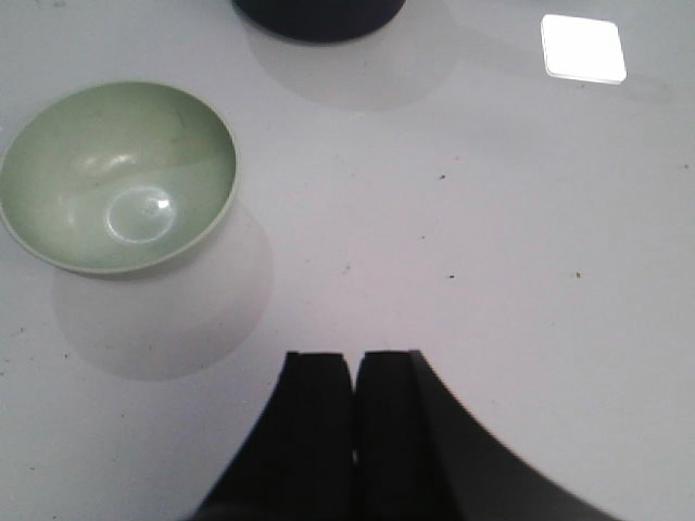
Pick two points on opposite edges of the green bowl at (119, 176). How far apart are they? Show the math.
Real size: about 12.4 cm
Edge pixels: (118, 83), (118, 271)
Size in the image = 271 - 83 = 188 px
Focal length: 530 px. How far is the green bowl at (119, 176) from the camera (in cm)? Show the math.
Depth = focal length * real size / size in the image = 530 * 12.4 / 188 = 35.0 cm
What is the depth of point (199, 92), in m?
0.419
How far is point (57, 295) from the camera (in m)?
0.336
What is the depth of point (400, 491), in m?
0.078
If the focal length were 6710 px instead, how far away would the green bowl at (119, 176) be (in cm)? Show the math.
Depth = focal length * real size / size in the image = 6710 * 12.4 / 188 = 442.6 cm
